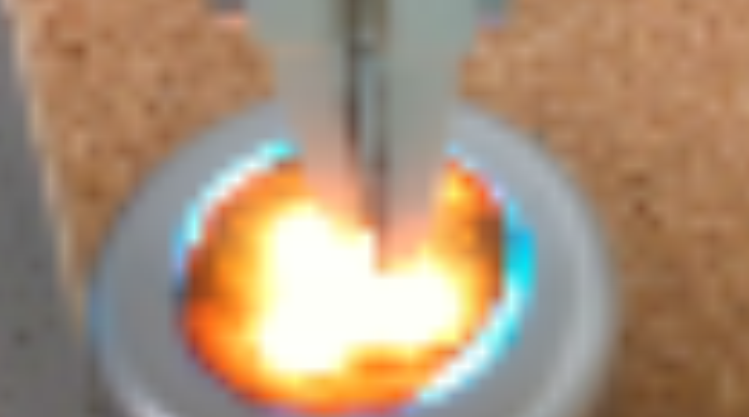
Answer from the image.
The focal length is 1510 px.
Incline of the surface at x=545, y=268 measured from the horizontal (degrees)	19
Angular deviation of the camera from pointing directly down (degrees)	36
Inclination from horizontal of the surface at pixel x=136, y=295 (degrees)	18
